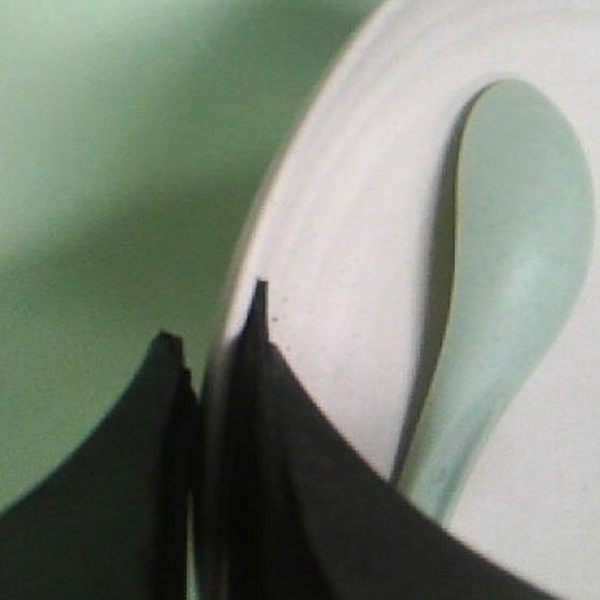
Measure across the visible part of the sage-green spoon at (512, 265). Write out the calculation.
True size ≈ 8.2 cm
Edges: (480, 447), (543, 96)
Size in pixels = √((543 − 480)² + (447 − 96)²) = 357 px
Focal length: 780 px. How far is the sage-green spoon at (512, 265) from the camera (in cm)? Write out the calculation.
Depth = focal length × true size ÷ size in pixels = 780 × 8.2 ÷ 357 = 17.9 cm
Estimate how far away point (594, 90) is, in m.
0.19
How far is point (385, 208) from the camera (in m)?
0.16
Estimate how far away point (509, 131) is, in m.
0.18
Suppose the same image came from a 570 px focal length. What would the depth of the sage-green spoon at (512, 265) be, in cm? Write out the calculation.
Depth = focal length × true size ÷ size in pixels = 570 × 8.2 ÷ 357 = 13.1 cm
